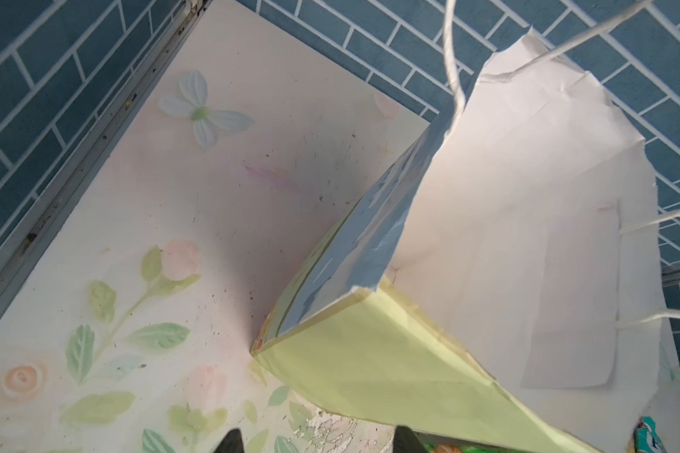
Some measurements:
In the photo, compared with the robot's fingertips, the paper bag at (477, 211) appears higher.
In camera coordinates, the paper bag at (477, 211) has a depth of 27.2 cm.
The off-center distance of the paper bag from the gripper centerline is 14.9 cm to the right.
